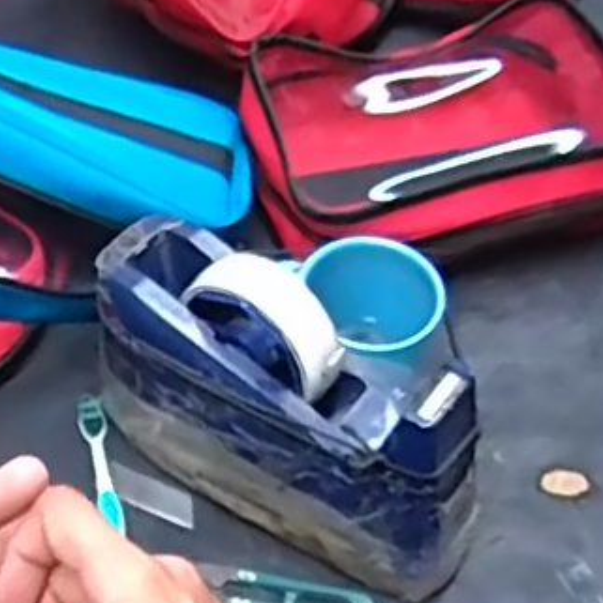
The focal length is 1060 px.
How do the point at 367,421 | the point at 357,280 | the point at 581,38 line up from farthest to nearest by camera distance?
the point at 581,38 → the point at 357,280 → the point at 367,421

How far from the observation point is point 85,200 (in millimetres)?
592

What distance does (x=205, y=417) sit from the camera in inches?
20.50

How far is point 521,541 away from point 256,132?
0.298m

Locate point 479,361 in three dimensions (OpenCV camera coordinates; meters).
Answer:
(0.105, 0.036, 0.645)

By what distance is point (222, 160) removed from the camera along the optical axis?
0.680 meters

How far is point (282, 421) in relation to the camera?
1.624 ft

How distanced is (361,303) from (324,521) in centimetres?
14.4

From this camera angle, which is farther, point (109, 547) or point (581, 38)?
point (581, 38)

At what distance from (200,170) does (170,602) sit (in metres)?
0.370

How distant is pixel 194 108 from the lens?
2.358ft

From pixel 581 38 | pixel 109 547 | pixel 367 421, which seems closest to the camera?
pixel 109 547

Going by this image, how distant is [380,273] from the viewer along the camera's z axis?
0.588 m

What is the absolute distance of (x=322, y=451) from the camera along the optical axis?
0.492 meters

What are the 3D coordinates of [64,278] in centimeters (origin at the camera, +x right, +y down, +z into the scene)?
(-14.8, -1.4, 65.4)

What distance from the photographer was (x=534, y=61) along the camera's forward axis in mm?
767

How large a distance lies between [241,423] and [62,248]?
0.676ft

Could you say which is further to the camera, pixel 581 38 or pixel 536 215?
pixel 581 38

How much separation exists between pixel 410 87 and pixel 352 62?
0.044m

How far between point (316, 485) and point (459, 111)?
31.9 cm

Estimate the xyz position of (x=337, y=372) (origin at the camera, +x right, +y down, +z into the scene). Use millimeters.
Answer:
(16, 34, 501)

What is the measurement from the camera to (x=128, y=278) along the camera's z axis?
1.673ft

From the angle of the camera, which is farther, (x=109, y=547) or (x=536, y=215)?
(x=536, y=215)
